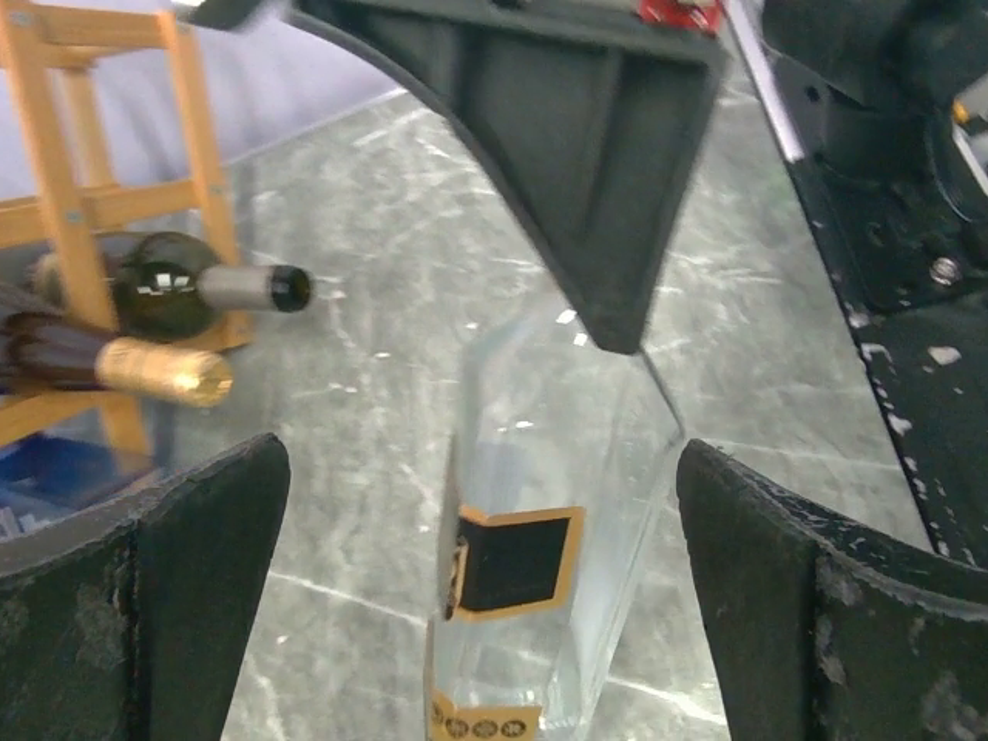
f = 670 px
**Which sideways direction, left or right, would not bring the gripper nearer to the wine bottle at <175, 286> as the camera sees it?**
Right.

**To extend this photo's scene beyond the wine bottle at <175, 286>, continuing away from the gripper, should I add canvas on the left or right edge?**
Left.

